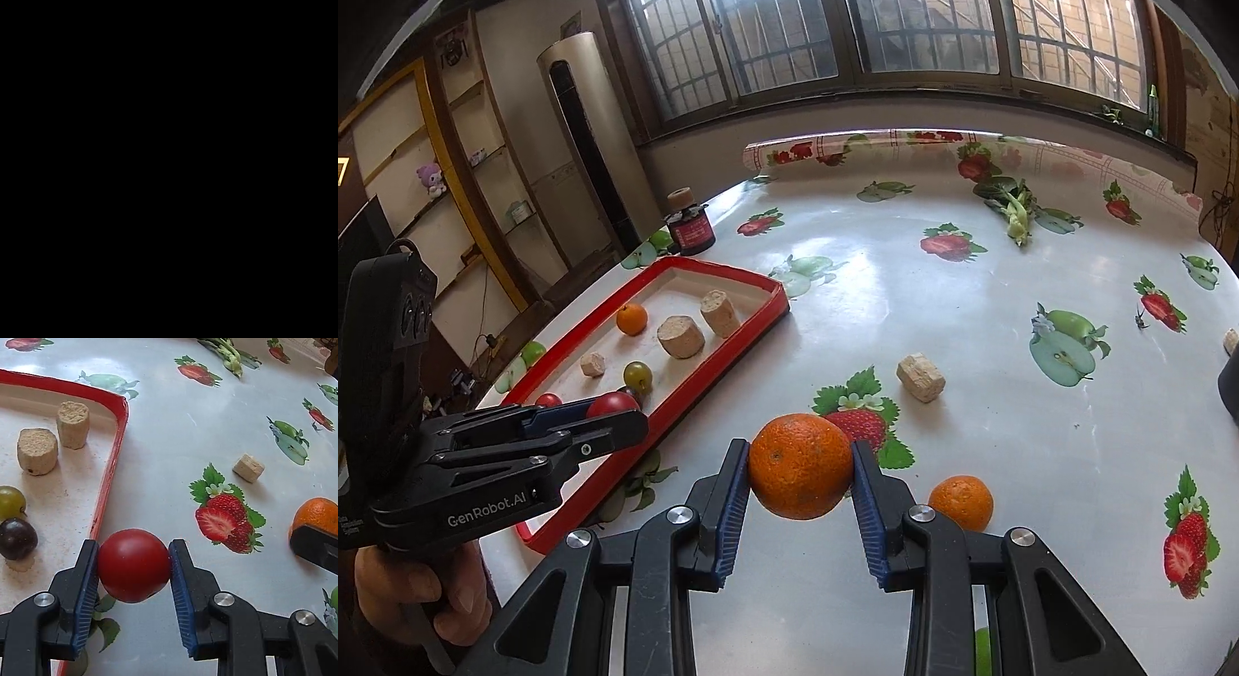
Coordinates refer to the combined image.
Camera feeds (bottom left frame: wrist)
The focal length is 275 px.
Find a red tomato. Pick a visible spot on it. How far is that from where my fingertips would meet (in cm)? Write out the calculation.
Where the fingertips would meet: pixel (132, 548), depth ≈ 13.1 cm
Red tomato: pixel (133, 566), depth ≈ 10.5 cm
Forward = object depth − fingertip depth = 10.5 − 13.1 = -2.6 cm
Right of the fingertips ≈ 0.1 cm
Down from the fingertips ≈ 0.0 cm
Straight-line distance = √(forward² + right² + down²) = √((-2.6)² + 0.1² + 0.0²) = 2.6 cm
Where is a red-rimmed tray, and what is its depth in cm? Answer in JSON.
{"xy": [118, 434], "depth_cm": 24.1}
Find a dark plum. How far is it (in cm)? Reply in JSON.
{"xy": [16, 539], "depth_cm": 15.5}
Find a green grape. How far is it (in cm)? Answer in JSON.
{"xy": [6, 502], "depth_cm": 17.0}
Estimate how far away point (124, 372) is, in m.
0.35
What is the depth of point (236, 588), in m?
0.19
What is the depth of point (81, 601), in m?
0.08
